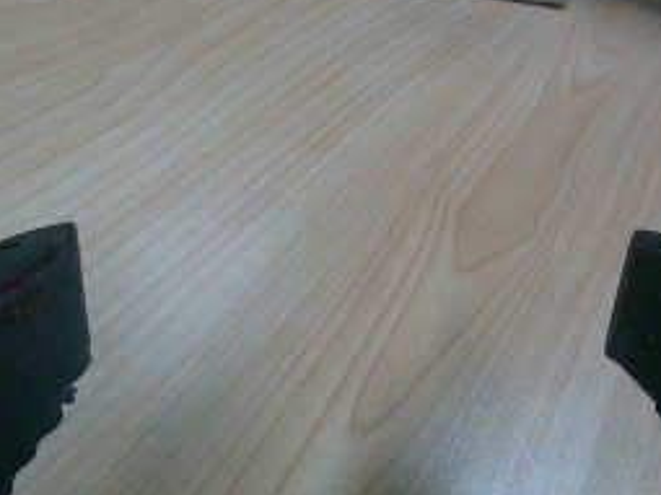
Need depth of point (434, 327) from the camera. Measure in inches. The camera is 5.7in from point (434, 327).
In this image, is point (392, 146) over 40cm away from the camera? no
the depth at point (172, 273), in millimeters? Close to 138mm.
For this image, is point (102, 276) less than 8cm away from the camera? no
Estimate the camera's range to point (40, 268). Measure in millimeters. Its depth is about 70mm.
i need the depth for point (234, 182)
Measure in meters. The camera is 0.163m from point (234, 182).
